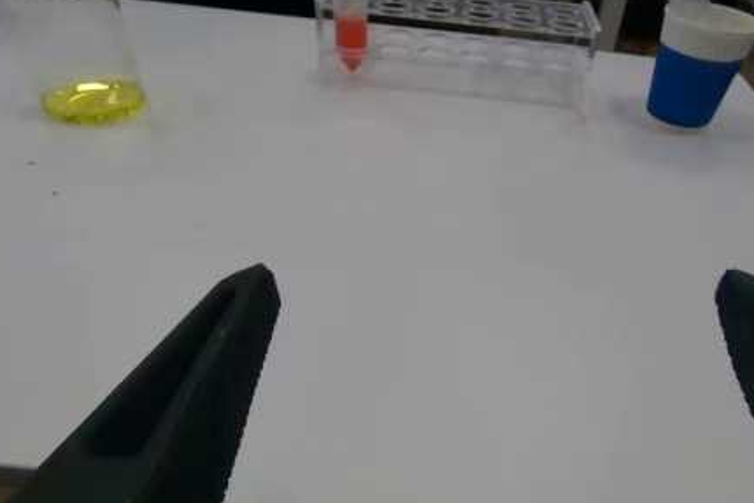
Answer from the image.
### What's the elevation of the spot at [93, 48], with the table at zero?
roughly 2.1 in

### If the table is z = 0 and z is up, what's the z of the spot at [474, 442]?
roughly 0.0 in

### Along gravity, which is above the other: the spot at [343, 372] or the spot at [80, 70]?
the spot at [80, 70]

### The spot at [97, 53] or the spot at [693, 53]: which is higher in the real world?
the spot at [693, 53]

